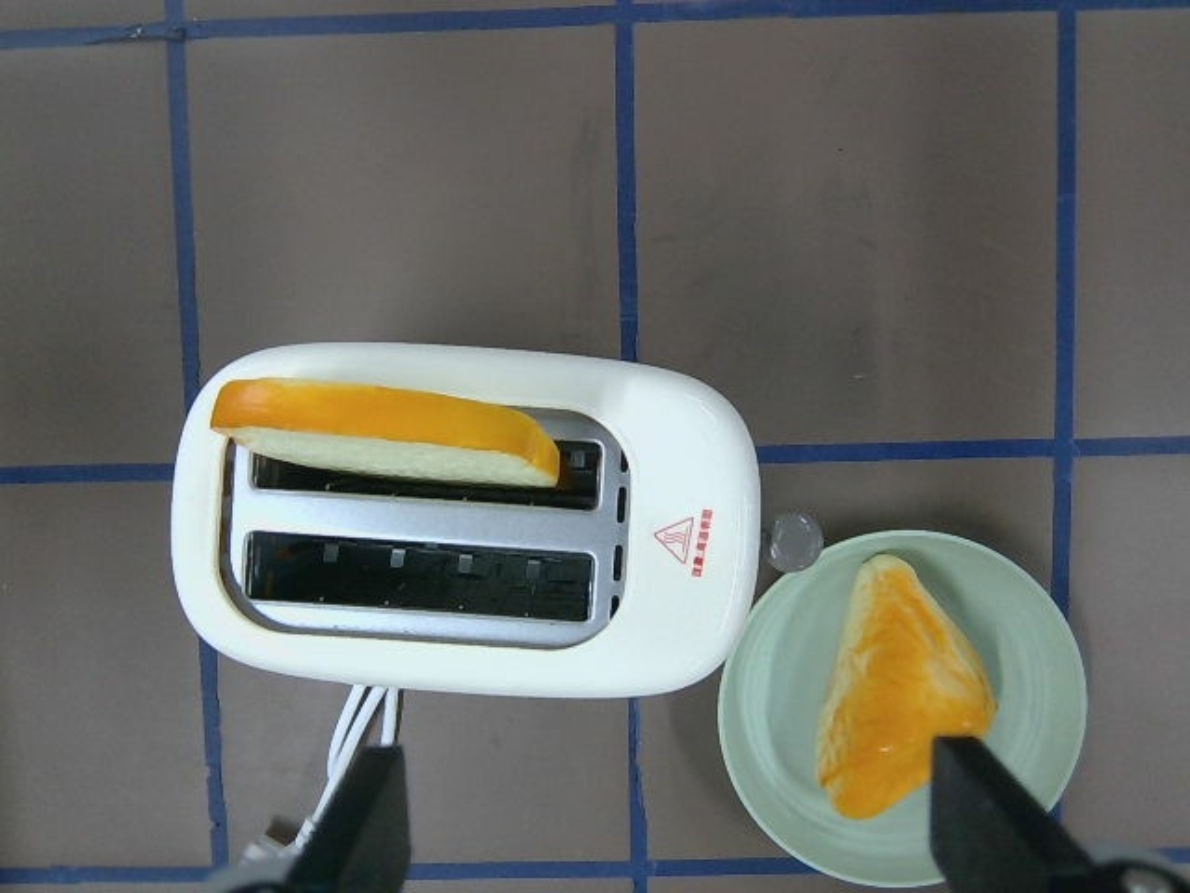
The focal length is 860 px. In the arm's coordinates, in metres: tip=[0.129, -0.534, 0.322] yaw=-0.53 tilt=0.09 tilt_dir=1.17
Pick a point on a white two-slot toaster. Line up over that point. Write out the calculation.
White two-slot toaster: at (605, 585)
Where the gripper would land: (638, 594)
Error right in the image ≈ -0.012 m
Error up in the image ≈ 0.002 m
Image right, in the arm's axes = (cos(yaw), sin(yaw)) = (cos(-0.53), sin(-0.53)) = (0.863, -0.506)
Image up, in the arm's axes = (-sin(yaw), cos(yaw)) = (0.506, 0.863)
Move = error right · image right + error up · image up = -0.012 · (0.863, -0.506) + 0.002 · (0.506, 0.863) = (-0.009, 0.008) m
Goal = tip + move = (0.129, -0.534) + (-0.009, 0.008) = (0.120, -0.526) m
Distance to move = √((-0.009)² + 0.008²) = 0.012 m
Lined up already (within 0.02 m)? 0.012 < 0.02, so yes
